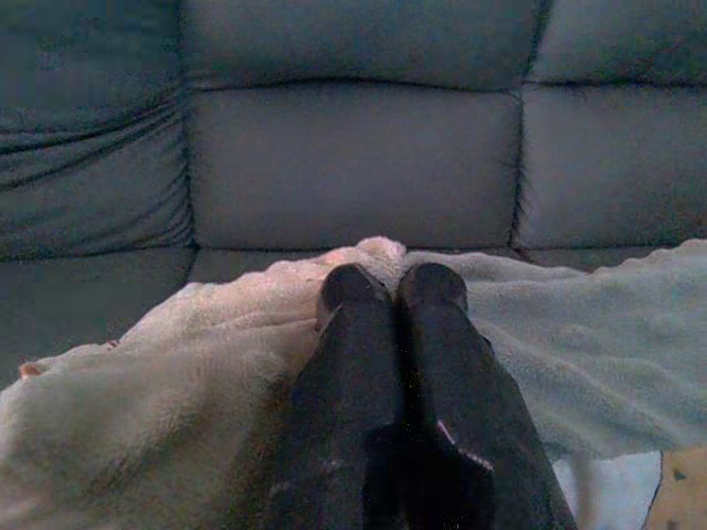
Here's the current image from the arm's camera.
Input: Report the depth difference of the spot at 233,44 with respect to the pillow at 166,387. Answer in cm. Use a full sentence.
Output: The extra depth of the spot at 233,44 over the pillow at 166,387 is 56 centimetres.
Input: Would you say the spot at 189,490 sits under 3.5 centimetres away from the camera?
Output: Nope.
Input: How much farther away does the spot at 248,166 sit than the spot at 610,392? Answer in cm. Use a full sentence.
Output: Relative to the camera, the spot at 248,166 is deeper than the spot at 610,392 by 59 centimetres.
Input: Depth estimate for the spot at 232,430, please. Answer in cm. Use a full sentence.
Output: From the viewpoint of this photo, the spot at 232,430 is 7 centimetres away.
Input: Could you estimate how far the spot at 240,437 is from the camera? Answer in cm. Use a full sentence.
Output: The spot at 240,437 is at a depth of 7 centimetres.
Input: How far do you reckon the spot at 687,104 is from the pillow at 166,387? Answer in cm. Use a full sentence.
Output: The direct distance between the spot at 687,104 and the pillow at 166,387 works out to 99 centimetres.
